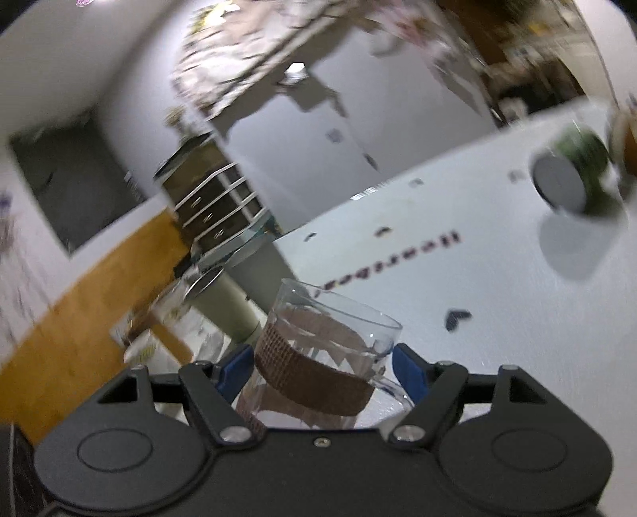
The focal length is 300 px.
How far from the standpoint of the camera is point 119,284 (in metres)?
1.12

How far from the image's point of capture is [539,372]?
14.6cm

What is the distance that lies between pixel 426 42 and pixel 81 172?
1763 millimetres

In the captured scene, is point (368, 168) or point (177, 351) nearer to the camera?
point (177, 351)

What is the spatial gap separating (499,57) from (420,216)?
318.7 centimetres

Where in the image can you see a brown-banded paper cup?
(625, 139)

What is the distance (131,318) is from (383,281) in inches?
48.49

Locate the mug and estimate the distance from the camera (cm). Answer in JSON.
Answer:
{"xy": [318, 370], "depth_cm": 10.8}

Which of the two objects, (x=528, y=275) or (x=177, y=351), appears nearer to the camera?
(x=528, y=275)

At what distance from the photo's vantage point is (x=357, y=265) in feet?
1.35

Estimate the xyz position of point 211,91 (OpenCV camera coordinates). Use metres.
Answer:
(-0.503, -0.818, 1.059)

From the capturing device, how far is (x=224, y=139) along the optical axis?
1.23 m

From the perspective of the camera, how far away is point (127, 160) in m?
1.37

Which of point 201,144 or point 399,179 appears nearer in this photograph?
point 399,179

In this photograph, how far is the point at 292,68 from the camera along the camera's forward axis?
98.1 cm

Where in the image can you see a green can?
[573,175]

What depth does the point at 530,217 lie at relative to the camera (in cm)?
26.4

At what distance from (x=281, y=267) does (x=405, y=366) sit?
261 mm

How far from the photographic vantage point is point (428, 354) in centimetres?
22.0

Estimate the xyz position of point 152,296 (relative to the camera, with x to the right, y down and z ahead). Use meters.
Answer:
(-0.832, 0.099, 1.259)
